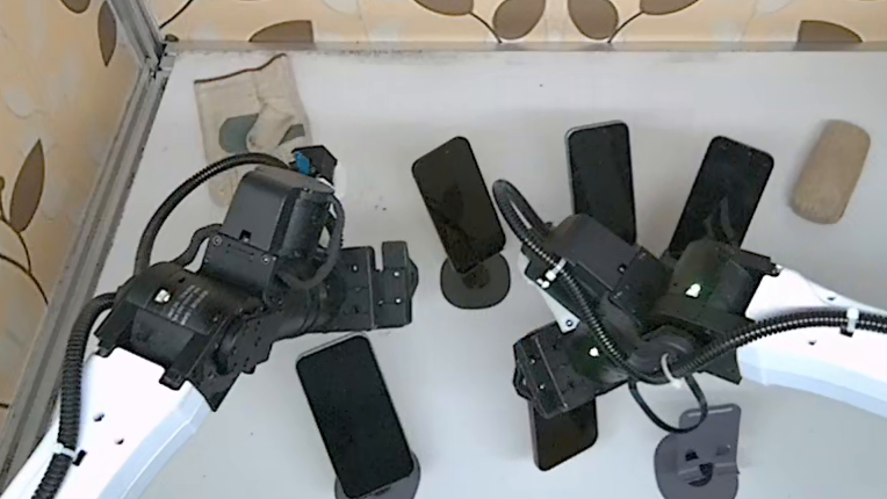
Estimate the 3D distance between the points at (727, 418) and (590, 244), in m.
0.30
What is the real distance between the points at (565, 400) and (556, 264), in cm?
15.0
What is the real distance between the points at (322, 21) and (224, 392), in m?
0.80
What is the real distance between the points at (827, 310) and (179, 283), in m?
0.39
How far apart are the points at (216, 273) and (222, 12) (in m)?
0.74
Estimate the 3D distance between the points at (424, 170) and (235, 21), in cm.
50.0
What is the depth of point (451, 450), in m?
0.88
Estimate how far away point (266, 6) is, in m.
1.21
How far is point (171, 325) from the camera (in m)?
0.49
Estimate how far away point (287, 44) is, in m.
1.24
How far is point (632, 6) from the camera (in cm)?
121.3
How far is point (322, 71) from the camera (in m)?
1.22
